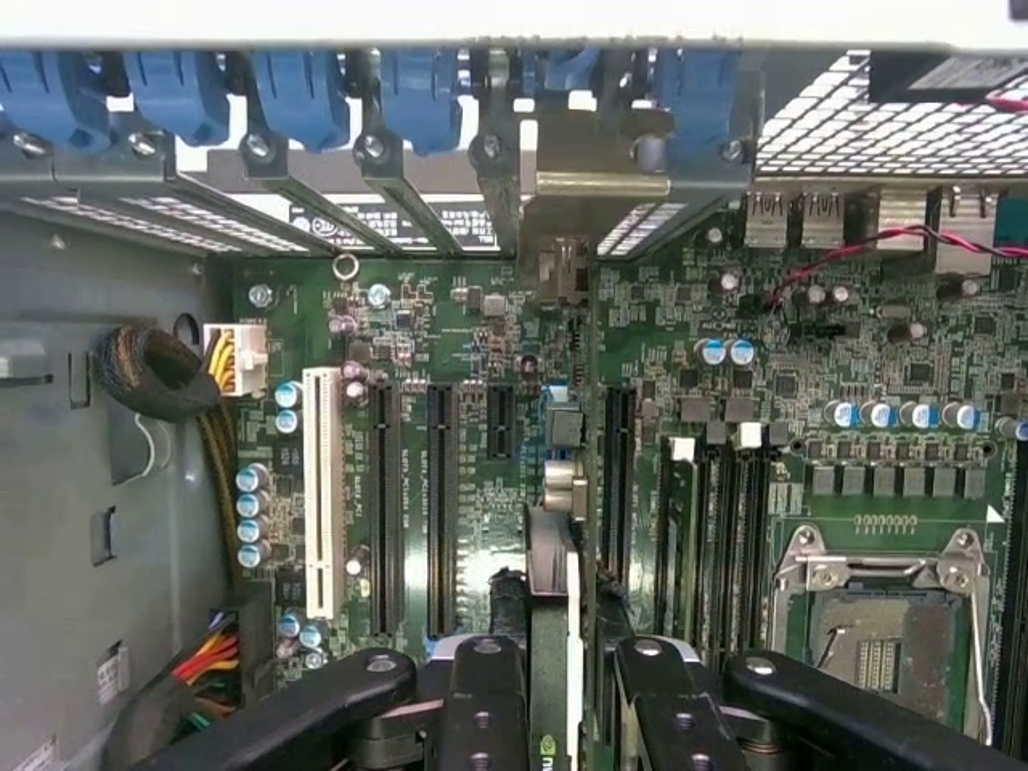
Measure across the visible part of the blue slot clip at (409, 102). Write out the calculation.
True size ≈ 1.1 cm
Edges: (383, 104), (457, 100)
Size in the image = √((457 - 383)² + (104 - 100)²) = 74 px
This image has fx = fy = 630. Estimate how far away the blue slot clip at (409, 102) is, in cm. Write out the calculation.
Depth = focal length × true size / size in the image = 630 × 1.1 / 74 = 9.4 cm
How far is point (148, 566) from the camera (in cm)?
18.7
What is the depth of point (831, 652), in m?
0.22
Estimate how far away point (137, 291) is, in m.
0.18
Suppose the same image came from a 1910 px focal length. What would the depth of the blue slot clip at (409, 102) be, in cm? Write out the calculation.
Depth = focal length × true size / size in the image = 1910 × 1.1 / 74 = 28.4 cm
